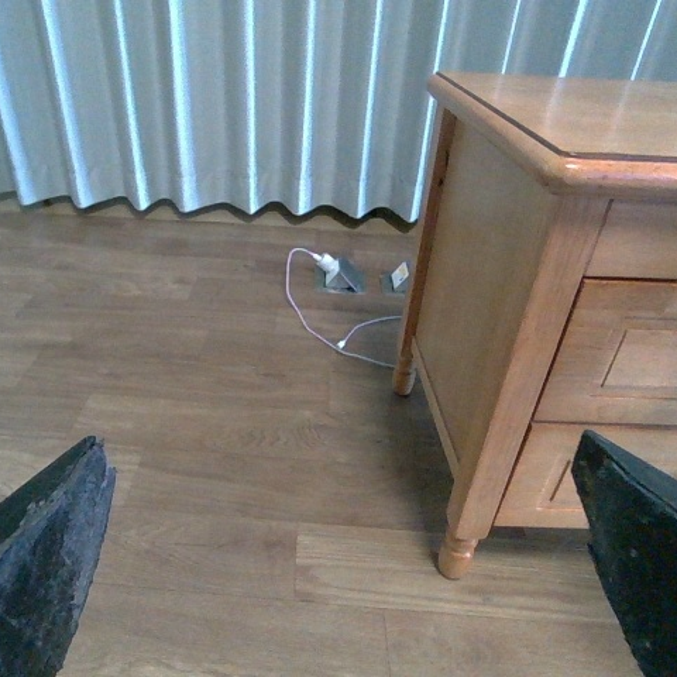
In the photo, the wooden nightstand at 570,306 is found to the right of the gripper.
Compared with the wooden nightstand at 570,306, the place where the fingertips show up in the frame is lower.
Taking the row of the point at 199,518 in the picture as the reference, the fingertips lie above it.
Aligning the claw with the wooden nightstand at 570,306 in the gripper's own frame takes 22.6 cm right and 13.2 cm down.
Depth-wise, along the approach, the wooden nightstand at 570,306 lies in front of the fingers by 32.9 cm.
